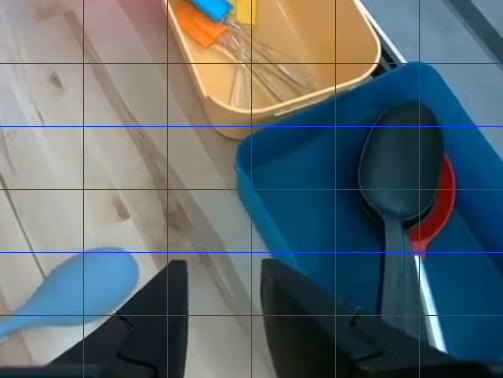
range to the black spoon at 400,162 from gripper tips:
28.6 cm
